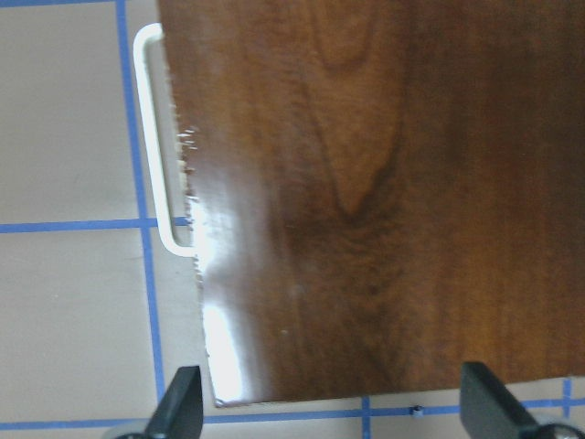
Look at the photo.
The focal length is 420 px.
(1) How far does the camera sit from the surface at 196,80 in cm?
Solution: 23.8 centimetres.
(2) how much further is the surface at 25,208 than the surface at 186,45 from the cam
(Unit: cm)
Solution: 21.9 centimetres.
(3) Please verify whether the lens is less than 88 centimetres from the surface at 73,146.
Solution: Yes.
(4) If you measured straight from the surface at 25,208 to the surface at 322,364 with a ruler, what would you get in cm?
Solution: 37.5 centimetres.
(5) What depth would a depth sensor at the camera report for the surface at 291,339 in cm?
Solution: 26.3 centimetres.
